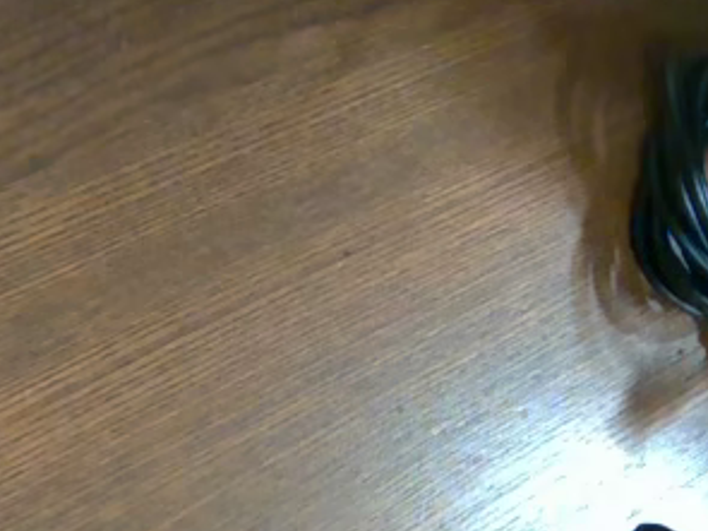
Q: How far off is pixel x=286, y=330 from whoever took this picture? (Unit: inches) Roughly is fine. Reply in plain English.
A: Depth: 10 inches.
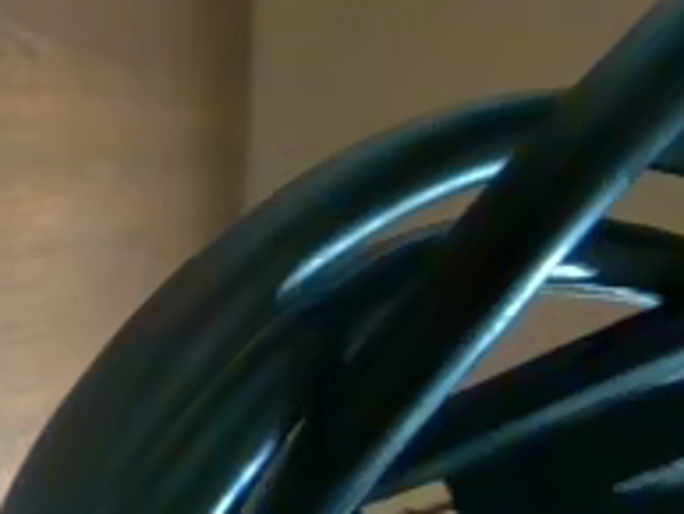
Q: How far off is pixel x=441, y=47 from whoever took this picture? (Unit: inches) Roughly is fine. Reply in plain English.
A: Depth: 36 inches.
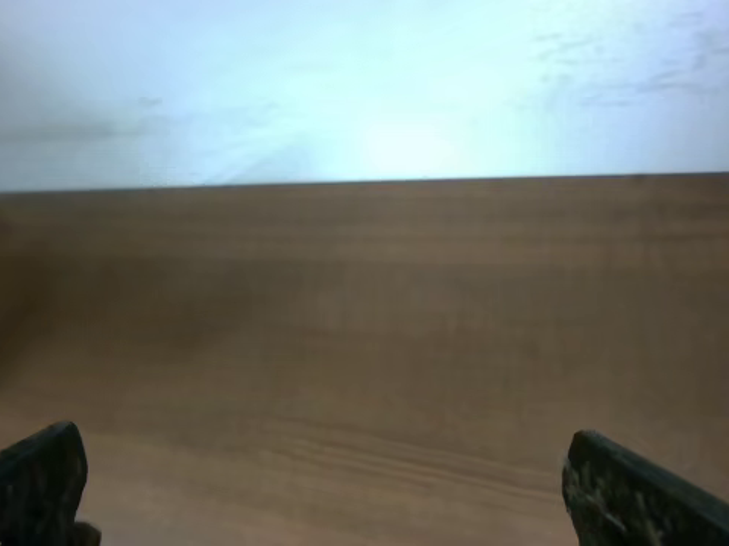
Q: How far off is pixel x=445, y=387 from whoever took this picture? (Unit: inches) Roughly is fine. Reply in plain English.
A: Depth: 22 inches.
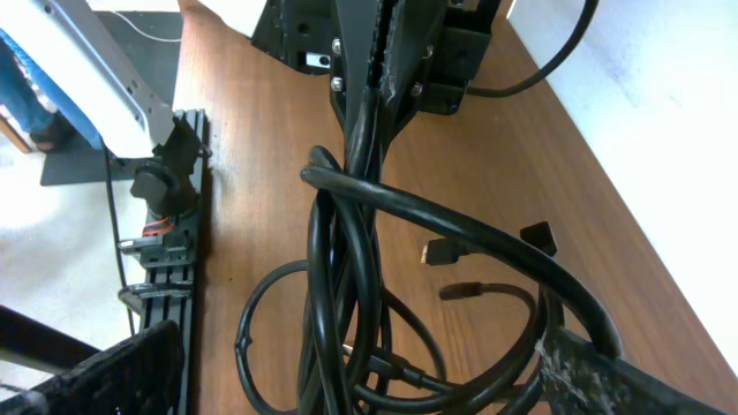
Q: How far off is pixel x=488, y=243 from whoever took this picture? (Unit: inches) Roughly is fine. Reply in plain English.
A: Depth: 3 inches.
